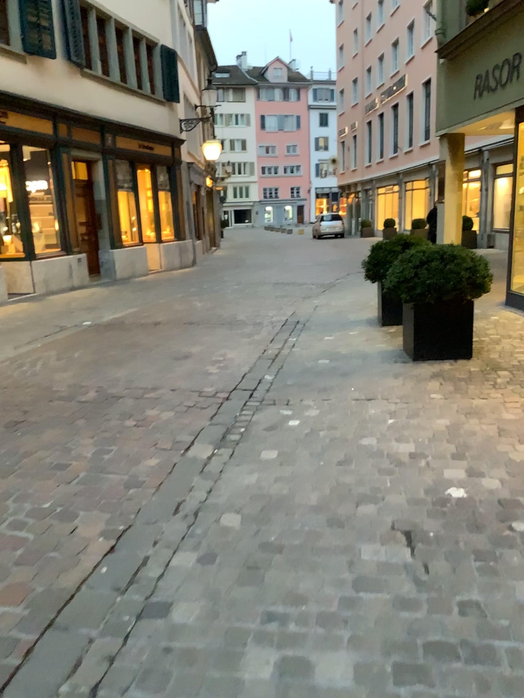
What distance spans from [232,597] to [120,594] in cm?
40

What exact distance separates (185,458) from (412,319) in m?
2.63

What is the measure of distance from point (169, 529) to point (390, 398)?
81.1 inches

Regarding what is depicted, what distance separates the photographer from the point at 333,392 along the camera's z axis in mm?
4238

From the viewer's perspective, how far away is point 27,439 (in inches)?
136

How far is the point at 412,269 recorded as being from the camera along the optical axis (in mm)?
4957

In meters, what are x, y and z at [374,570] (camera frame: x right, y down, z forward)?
(0.41, 0.83, 2.11)

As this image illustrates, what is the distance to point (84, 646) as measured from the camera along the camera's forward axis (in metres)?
1.81

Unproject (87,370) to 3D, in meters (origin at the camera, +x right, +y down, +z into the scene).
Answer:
(-1.46, 0.25, 4.85)

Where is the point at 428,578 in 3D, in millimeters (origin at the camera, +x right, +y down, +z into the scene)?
(591, 835, 2035)

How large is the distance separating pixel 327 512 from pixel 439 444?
0.96 m

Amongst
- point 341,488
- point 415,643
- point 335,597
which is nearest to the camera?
point 415,643

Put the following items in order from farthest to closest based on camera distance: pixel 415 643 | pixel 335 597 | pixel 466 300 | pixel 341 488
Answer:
pixel 466 300 → pixel 341 488 → pixel 335 597 → pixel 415 643

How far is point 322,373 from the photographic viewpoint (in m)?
4.75

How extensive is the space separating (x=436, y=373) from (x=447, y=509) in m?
2.18

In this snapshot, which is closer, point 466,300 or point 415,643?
point 415,643

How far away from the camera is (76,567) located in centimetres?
222

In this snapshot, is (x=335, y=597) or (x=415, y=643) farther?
(x=335, y=597)

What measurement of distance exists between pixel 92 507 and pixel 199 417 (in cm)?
125

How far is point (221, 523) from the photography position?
2.50 meters

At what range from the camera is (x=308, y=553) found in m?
2.24

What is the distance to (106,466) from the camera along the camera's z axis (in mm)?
3086
